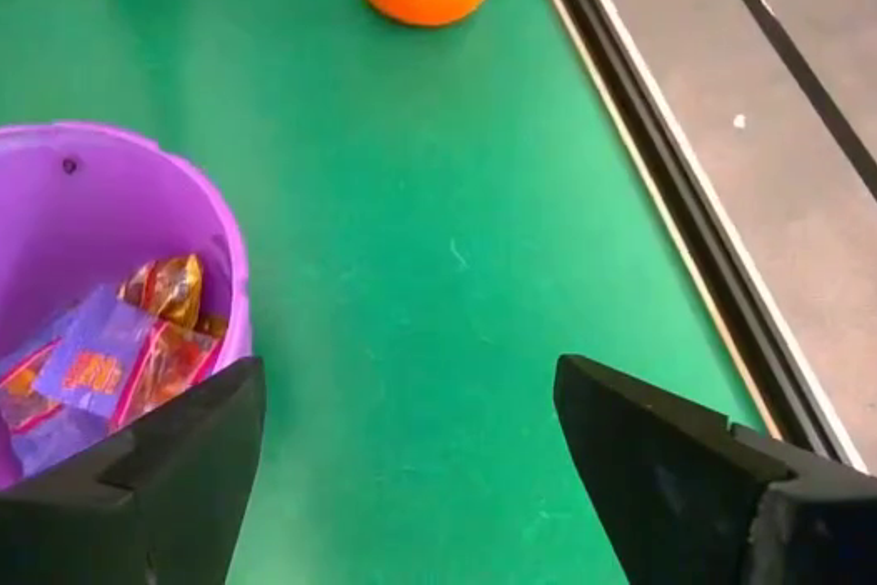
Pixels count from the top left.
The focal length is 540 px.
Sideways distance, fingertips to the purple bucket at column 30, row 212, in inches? 7.5 to the left
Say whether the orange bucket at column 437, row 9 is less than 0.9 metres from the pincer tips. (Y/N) Y
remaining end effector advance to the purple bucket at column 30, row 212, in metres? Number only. 0.185
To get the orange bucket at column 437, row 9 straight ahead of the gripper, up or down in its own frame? up
